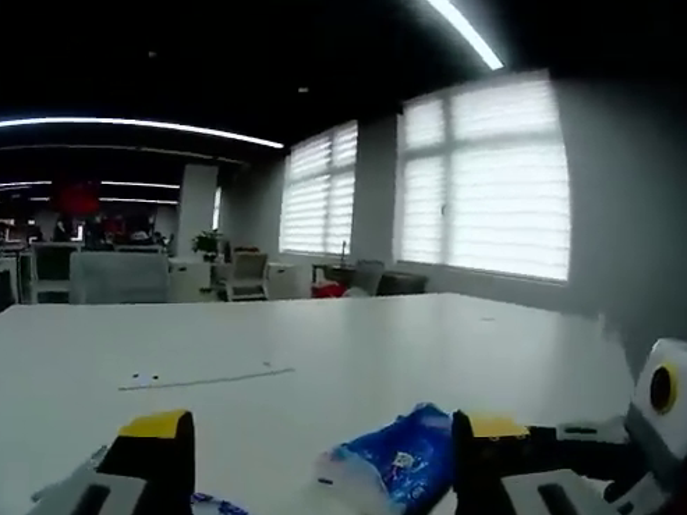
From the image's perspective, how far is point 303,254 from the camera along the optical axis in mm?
4108

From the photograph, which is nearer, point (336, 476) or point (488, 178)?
point (336, 476)

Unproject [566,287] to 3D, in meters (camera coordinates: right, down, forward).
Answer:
(1.594, 0.183, 1.655)

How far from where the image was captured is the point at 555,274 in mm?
1734

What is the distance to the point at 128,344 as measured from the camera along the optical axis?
452 millimetres

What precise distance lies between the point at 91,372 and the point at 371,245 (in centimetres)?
287.1

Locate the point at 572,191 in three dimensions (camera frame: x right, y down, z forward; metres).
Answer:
(1.667, -0.510, 1.635)

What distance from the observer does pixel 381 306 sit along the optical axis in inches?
44.98

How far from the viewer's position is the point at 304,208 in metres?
4.13

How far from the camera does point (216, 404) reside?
1.068 feet

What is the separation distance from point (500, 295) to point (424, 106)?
1939mm

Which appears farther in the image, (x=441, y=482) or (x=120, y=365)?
(x=120, y=365)

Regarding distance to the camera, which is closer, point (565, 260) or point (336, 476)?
point (336, 476)

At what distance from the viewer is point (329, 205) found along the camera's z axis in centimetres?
369.9

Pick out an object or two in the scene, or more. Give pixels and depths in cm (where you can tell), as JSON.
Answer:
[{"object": "blue tissue pack", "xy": [390, 466], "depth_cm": 19.5}, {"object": "windows", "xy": [488, 183]}]

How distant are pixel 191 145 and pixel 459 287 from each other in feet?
15.26

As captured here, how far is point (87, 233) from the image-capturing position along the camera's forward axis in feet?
7.29

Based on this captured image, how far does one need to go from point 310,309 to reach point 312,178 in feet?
10.79
